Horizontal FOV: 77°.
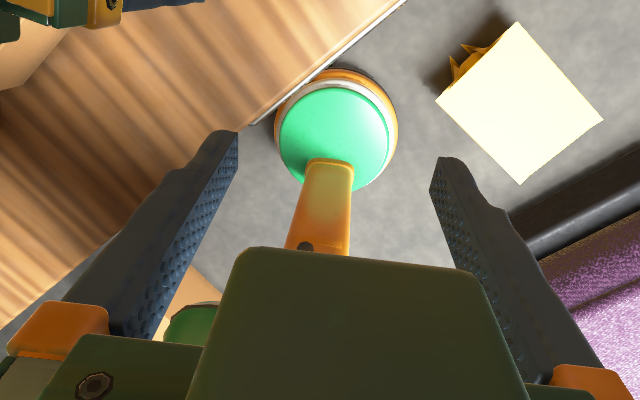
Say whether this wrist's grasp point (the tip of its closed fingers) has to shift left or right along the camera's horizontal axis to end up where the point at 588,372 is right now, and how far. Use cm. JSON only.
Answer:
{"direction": "right", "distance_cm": 4.5}

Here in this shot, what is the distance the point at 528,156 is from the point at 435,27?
1.639 feet

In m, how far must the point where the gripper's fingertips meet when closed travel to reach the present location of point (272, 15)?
0.404

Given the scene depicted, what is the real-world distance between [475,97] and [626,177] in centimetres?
56.4

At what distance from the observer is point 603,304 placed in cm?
112.5

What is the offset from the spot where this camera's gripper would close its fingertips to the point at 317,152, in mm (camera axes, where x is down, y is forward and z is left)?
(-136, 1120, 15)

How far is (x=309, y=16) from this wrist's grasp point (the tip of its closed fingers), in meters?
0.395

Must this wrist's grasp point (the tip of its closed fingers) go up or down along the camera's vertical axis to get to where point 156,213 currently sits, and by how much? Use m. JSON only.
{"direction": "down", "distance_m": 0.019}

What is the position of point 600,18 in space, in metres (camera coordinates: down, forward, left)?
(-0.553, 1.230, -0.854)

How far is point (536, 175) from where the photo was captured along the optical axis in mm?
1466

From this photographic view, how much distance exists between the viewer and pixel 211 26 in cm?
51.6

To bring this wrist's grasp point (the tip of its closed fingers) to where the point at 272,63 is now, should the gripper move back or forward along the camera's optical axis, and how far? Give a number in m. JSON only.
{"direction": "forward", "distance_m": 0.362}

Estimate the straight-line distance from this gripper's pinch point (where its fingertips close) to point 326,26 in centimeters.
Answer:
39.2

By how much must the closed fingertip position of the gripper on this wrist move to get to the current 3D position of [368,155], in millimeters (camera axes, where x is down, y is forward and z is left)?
(-125, 1110, -147)

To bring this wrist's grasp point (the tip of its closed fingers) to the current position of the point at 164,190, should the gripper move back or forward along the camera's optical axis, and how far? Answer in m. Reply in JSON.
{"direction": "back", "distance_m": 0.049}

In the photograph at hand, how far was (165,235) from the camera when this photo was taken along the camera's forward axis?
10.2cm

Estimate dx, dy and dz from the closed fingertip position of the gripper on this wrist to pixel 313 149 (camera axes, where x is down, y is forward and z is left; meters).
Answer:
(-0.145, 1.117, 0.027)

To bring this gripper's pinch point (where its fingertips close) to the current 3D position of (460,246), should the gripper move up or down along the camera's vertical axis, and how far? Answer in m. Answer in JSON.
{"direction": "down", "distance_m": 0.030}

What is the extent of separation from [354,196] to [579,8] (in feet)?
3.050

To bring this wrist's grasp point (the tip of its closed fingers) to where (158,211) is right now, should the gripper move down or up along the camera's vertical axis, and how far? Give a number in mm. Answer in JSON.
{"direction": "down", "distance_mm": 19}
